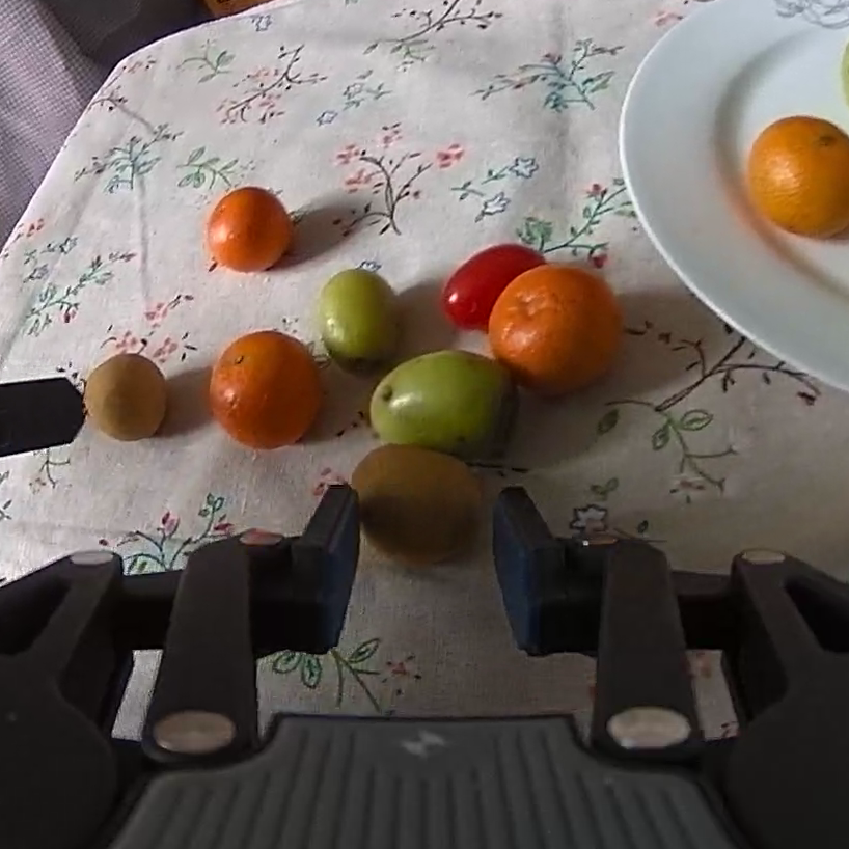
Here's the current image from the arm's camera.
Prompt: Turn the picture a quarter turn counterclockwise: would the lone orange located at <250, 228> be below or above the brown kiwi?
[A] below
[B] above
Response: A

Prompt: A box must be placed so both the green fruit located at <444, 405> and the lone orange located at <250, 228> are to its right in the image. Which one should it sit just beside, the lone orange located at <250, 228> or the green fruit located at <444, 405>?
[A] the green fruit
[B] the lone orange
Response: B

Prompt: Starting at the larger orange located at <556, 329> in the picture, which horizontal direction leads toward the brown kiwi, right or left?
[A] right
[B] left
Response: B

Prompt: For the part of the white plate located at <691, 239> to be deleted by the crop, which half of the frame should be trimmed off, right or left?
[A] right
[B] left
Response: A

